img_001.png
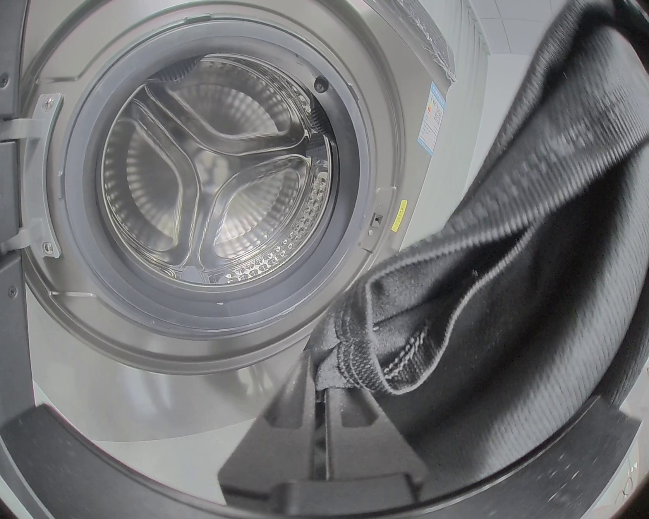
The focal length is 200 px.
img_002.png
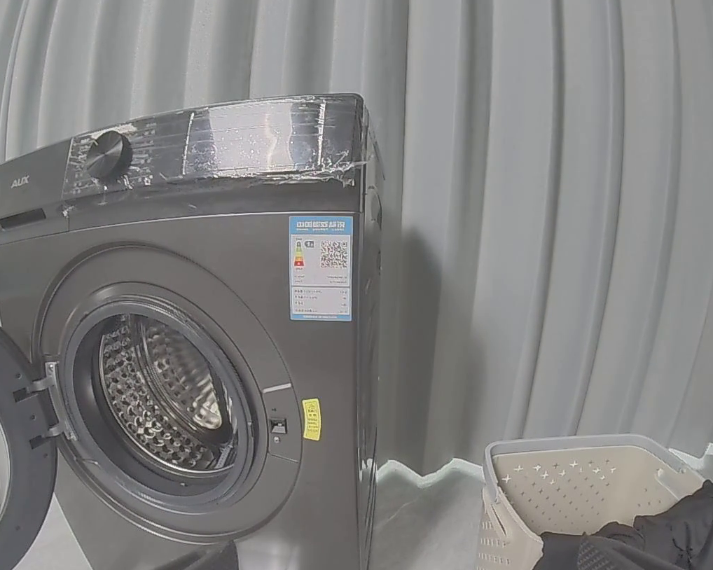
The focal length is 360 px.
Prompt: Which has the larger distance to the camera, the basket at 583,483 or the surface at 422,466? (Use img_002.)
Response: The surface at 422,466.

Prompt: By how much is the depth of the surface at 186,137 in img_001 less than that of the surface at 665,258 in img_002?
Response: 55.1 cm.

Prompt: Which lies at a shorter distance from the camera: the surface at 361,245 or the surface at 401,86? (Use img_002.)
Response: The surface at 361,245.

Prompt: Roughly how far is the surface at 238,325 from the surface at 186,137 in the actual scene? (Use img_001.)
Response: Around 36.3 cm.

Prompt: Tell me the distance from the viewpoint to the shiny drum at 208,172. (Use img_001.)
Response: Around 35.3 cm.

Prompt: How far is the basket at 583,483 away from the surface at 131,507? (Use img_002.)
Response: Around 85.2 cm.

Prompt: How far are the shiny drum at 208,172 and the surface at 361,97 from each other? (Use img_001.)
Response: Around 33.0 cm.

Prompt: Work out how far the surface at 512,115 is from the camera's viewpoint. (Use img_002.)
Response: Around 87.6 cm.

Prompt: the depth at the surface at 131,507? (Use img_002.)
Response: Around 48.7 cm.

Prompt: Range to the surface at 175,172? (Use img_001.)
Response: Around 31.8 cm.

